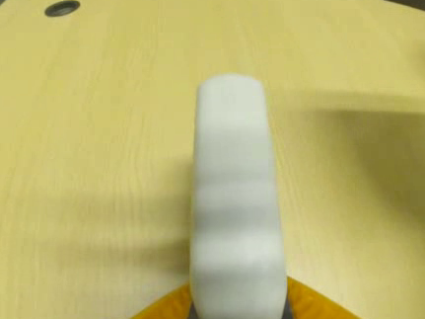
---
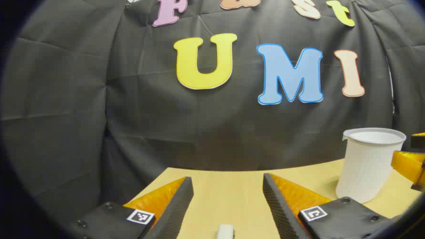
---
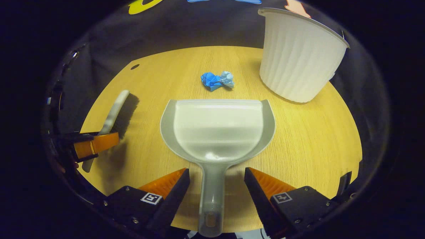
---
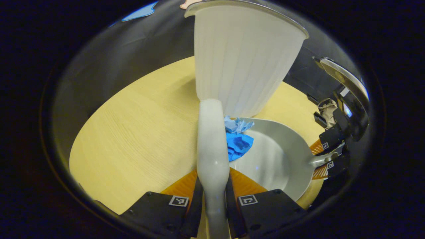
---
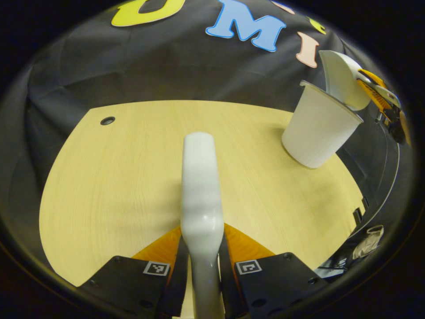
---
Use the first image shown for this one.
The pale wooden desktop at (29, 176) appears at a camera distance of two hundred seven millimetres.
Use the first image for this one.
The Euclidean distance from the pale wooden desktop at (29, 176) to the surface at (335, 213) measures two hundred twenty-four millimetres.
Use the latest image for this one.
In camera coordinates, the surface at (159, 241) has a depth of ninety-seven millimetres.
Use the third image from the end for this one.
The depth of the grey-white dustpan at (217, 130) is two hundred fourteen millimetres.
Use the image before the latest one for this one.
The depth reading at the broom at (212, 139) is one hundred twenty-three millimetres.
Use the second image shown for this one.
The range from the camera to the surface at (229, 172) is seven hundred forty-nine millimetres.
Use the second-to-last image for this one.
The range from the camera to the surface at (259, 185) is eighty-four millimetres.
